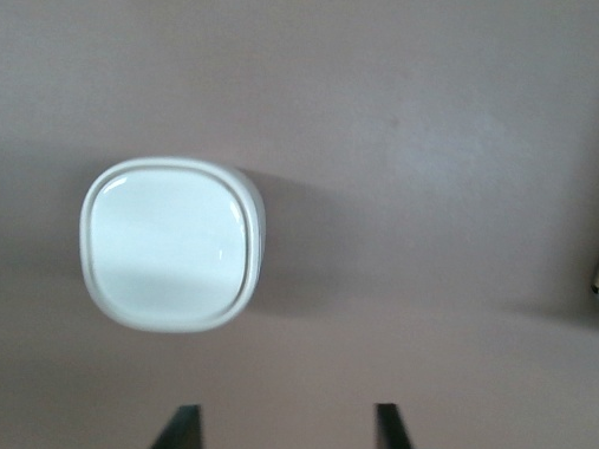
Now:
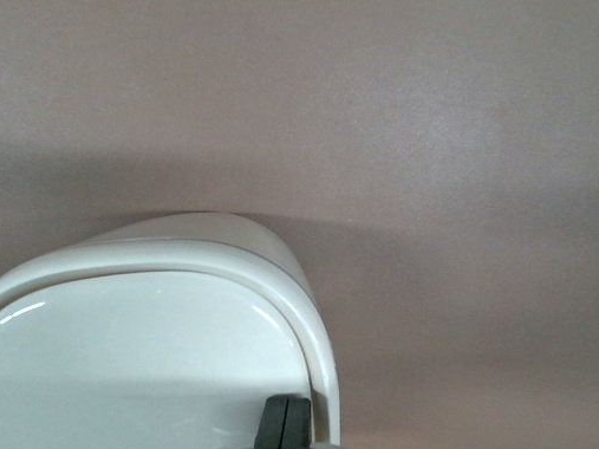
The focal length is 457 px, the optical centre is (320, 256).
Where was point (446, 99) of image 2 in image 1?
[361, 111]
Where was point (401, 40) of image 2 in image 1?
[337, 74]
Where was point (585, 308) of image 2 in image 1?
[445, 253]
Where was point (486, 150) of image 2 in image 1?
[384, 144]
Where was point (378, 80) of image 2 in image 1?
[321, 96]
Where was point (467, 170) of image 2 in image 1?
[372, 156]
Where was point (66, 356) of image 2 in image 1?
[139, 201]
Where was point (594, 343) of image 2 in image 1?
[450, 277]
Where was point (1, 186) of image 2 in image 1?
[96, 134]
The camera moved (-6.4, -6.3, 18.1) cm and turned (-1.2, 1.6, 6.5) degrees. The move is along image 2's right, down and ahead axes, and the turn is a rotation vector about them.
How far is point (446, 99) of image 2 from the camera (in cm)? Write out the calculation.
In image 1: (361, 111)
Lens distortion: small
With the camera's turn undone = (361, 111) rotated by (1.2, -1.6, -6.5) degrees = (331, 98)
Disparity in x = 331 - 446 = -115 px
Pixels from centre = 331 - 320 = 11 px
Depth = (focal length * move right - pixels from centre * move ahead) / disparity = (457 * (-6.4) - 11 * 18.1) / (-115) = (-2924.8 - 199.1) / (-115) = -3123.9 / (-115) = 27.2 cm
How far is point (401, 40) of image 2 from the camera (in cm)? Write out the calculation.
In image 1: (337, 74)
Lens distortion: small
With the camera's turn undone = (337, 74) rotated by (1.2, -1.6, -6.5) degrees = (303, 63)
Disparity in x = 303 - 401 = -98 px
Pixels from centre = 303 - 320 = -17 px
Depth = (focal length * move right - pixels from centre * move ahead) / disparity = (457 * (-6.4) - (-17) * 18.1) / (-98) = (-2924.8 - (-307.7)) / (-98) = -2617.1 / (-98) = 26.7 cm
